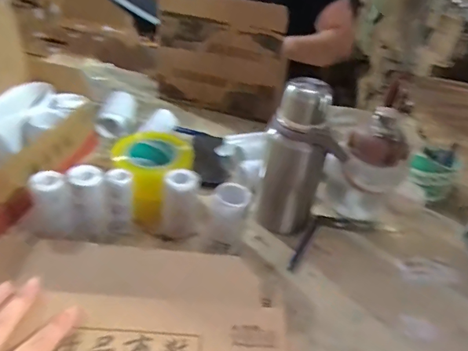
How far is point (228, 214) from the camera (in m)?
0.570
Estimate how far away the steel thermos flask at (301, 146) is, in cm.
62.5
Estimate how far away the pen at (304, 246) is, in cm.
63.9
